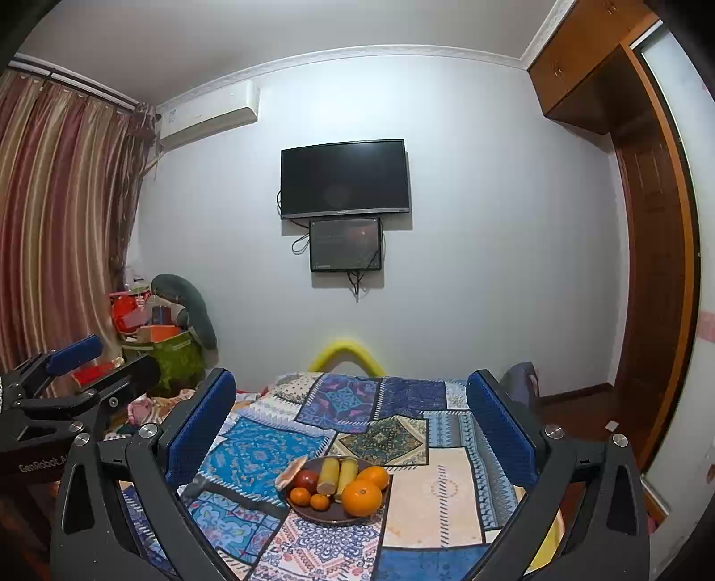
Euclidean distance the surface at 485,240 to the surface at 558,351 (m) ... 0.92
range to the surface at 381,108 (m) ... 1.41
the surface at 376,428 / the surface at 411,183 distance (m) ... 1.29
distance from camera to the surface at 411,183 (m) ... 1.45
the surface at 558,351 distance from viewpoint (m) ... 1.43
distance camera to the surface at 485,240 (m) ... 1.42
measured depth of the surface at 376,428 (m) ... 0.65
